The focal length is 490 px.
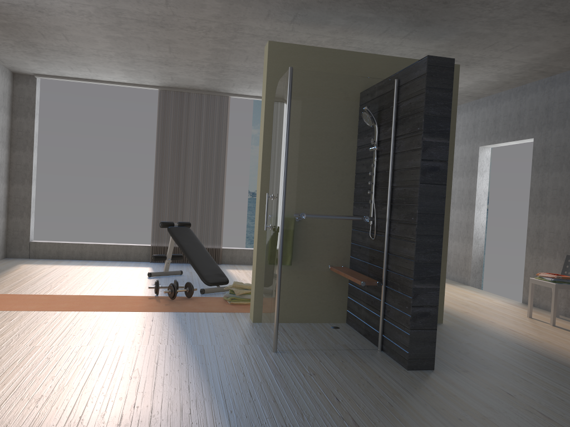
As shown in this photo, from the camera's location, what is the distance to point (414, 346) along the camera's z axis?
11.1 feet

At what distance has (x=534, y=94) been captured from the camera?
6140 mm

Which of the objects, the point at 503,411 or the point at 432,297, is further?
the point at 432,297

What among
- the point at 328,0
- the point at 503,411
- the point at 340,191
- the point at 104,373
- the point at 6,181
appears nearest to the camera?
the point at 503,411

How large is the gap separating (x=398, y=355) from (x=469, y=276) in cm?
425

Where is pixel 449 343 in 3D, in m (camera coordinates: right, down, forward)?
(1.37, 1.09, 4.11)

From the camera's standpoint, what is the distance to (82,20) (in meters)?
4.86

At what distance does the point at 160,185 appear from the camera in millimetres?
7776

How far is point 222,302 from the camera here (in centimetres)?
518

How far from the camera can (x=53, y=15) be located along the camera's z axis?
4751mm

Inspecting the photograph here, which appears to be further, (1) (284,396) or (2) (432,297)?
(2) (432,297)

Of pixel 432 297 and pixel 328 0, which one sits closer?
pixel 432 297

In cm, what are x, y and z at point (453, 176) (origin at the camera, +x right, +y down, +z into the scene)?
(268, -59, 784)

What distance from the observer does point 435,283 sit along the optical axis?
339 cm

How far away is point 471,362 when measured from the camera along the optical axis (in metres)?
3.64

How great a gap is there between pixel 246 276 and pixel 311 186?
362 centimetres

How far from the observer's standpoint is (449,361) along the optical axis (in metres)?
3.64

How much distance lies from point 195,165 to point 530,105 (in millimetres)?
4855

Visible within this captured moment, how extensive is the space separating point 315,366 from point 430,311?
2.86ft

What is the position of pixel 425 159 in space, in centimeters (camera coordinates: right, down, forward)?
(95, -36, 334)

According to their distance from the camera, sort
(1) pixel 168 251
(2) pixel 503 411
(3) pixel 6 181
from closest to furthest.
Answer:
(2) pixel 503 411 → (1) pixel 168 251 → (3) pixel 6 181

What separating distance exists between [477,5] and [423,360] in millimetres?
2805

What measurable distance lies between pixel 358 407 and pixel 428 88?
2085 millimetres
